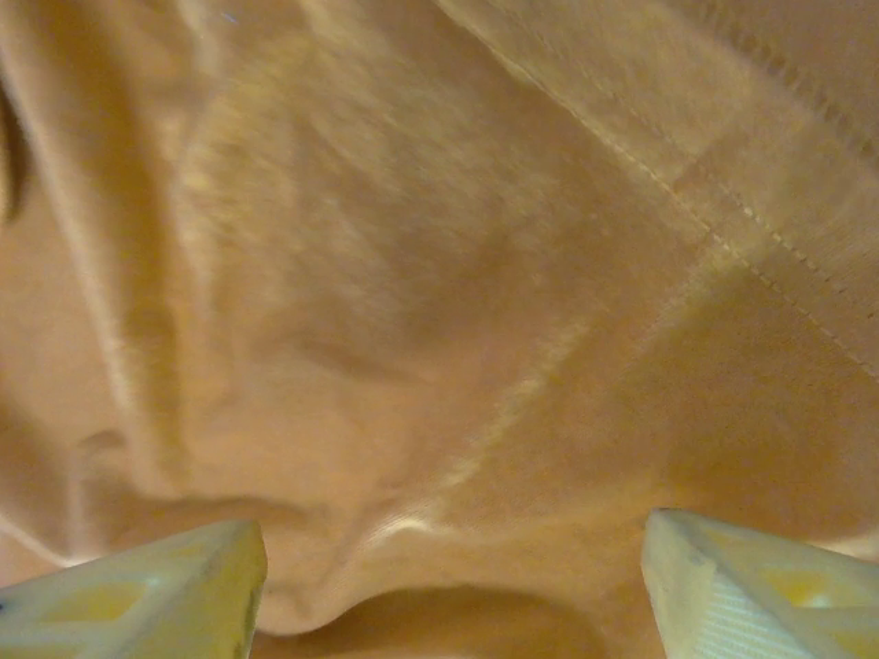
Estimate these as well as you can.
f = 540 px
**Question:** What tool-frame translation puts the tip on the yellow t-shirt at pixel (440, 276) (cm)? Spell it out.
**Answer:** Left by zero centimetres, up by three centimetres, forward by four centimetres.

